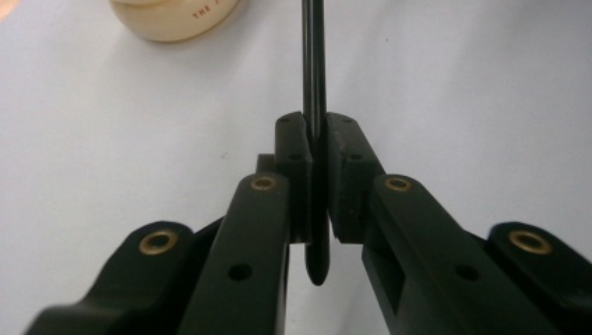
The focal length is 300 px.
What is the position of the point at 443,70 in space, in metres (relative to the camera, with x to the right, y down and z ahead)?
(0.084, -0.056, 0.173)

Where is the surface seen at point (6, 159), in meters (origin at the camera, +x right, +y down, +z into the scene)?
(-0.207, -0.006, 0.215)

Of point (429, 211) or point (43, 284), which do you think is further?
point (43, 284)

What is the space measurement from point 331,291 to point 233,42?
17.2 cm

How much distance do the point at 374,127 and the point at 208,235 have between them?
12.2 centimetres

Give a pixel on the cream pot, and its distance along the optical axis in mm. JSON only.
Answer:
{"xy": [173, 17], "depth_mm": 195}

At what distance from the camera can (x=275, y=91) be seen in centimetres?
19.0

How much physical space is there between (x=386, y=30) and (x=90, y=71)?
8.61 inches

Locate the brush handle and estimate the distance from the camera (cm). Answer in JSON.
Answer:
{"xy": [313, 63], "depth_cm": 11.9}

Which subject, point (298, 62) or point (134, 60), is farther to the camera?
point (134, 60)

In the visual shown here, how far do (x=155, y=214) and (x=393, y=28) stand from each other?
7.24 inches

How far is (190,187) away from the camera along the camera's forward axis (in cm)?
17.8

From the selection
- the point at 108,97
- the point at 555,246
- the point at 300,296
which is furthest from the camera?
the point at 108,97

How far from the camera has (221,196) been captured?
0.172 metres

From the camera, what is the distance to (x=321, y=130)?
0.115m

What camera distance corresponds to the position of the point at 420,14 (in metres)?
0.189

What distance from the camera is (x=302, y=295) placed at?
0.476 ft

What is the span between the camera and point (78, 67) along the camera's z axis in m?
0.235

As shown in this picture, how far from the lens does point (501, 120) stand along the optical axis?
0.512ft
